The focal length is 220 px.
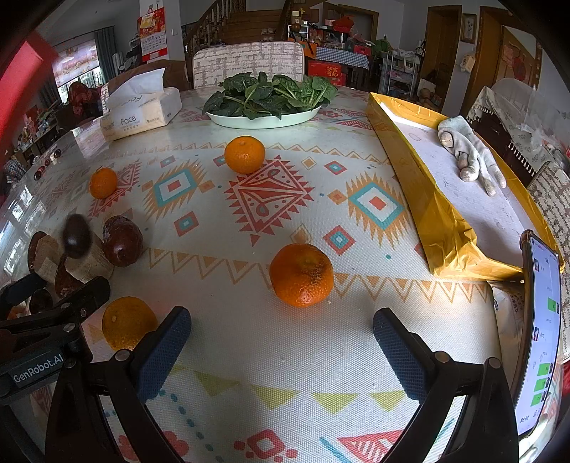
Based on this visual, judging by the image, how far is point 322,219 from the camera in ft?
0.52

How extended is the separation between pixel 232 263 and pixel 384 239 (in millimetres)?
107

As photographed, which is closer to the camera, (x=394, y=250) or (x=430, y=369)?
(x=430, y=369)

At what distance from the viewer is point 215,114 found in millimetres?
249

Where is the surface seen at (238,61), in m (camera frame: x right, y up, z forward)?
(-0.152, 0.653, 0.555)

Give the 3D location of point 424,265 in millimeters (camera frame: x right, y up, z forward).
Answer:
(103, -14, 132)

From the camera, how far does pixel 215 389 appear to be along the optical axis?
0.297ft

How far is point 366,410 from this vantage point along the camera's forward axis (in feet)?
0.27

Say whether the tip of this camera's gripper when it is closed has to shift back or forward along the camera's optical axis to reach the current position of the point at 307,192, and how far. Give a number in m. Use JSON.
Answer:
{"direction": "forward", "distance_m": 0.046}

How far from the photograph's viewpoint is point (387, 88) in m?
2.53

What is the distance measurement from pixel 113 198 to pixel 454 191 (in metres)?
0.38

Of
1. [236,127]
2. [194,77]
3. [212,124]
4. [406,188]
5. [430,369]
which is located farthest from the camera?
[194,77]

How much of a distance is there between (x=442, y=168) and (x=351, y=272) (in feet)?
0.70

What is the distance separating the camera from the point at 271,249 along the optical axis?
141 mm

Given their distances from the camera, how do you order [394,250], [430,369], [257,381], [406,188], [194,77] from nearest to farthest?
[430,369] < [257,381] < [394,250] < [406,188] < [194,77]

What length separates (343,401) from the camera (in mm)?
86

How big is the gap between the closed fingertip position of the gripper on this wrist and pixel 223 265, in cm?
4.5

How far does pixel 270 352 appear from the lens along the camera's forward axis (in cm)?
10.4

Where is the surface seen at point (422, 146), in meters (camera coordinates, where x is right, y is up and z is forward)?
(0.202, 0.142, 0.242)

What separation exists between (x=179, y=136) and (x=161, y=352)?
28.0cm

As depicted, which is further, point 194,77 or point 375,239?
point 194,77

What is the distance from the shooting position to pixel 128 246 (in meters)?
0.12

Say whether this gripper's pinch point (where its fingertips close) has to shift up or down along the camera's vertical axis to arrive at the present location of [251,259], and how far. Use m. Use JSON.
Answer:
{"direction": "up", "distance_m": 0.028}

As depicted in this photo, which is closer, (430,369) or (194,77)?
(430,369)

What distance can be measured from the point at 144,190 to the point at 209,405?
19.7 centimetres

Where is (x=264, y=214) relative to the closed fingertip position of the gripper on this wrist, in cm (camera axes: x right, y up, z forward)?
(-1.4, 6.0, 3.1)
